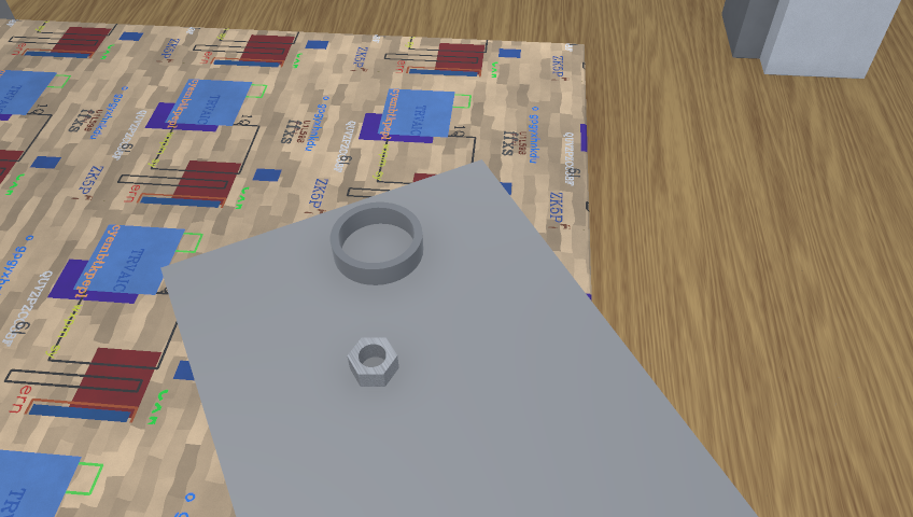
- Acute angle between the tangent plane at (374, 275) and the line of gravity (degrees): 1 deg
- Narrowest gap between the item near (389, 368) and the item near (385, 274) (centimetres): 8cm
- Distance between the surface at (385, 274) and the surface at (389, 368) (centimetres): 11cm
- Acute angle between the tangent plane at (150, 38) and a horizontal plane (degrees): 0 deg
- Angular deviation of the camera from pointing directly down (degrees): 41 deg
